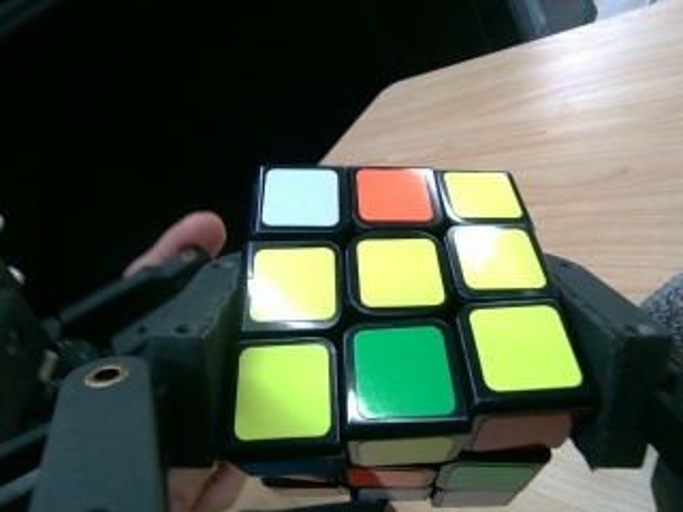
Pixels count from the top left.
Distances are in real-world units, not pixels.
Point (x=244, y=263) and point (x=575, y=325) sit about 0.059 meters from each other.
The z-distance from the camera to point (x=131, y=186) is 0.966 meters.
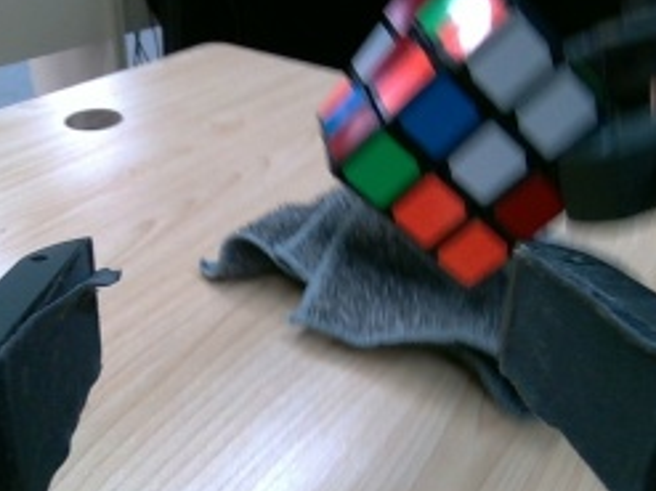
Point (x=328, y=57) and point (x=94, y=234) sit about 1.108 meters from each other.
The z-distance from the camera to point (x=94, y=234) is 0.335 meters.
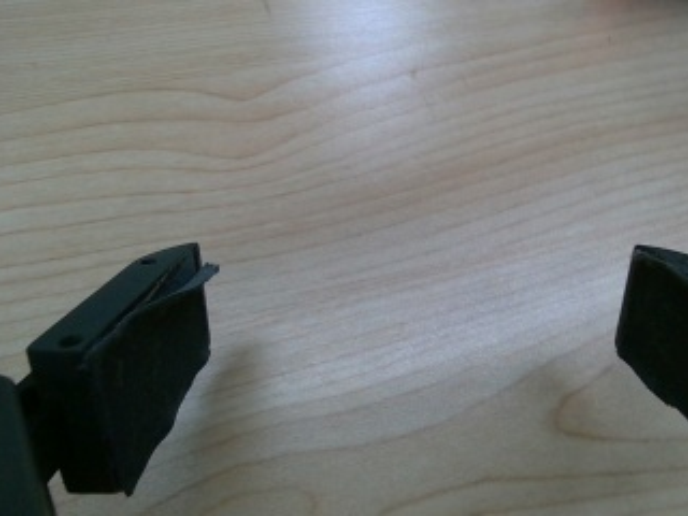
Point (x=570, y=321) and point (x=235, y=41) sit about 0.144 meters from each other.
The z-distance from the camera to point (x=69, y=345) is 0.063 meters.
